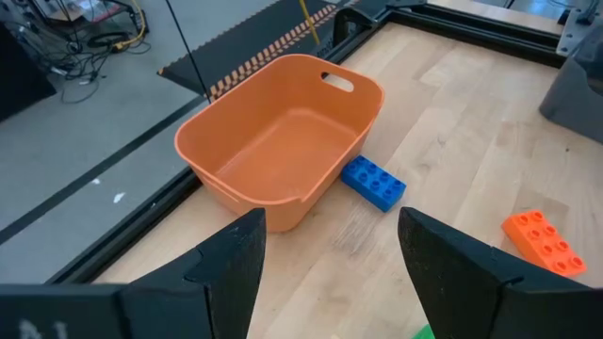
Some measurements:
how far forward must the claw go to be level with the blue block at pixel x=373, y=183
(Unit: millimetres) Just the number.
206

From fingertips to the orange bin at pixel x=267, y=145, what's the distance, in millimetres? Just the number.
289

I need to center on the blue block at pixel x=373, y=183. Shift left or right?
right

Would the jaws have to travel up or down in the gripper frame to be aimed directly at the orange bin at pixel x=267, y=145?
down

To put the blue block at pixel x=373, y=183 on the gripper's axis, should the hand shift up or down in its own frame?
down

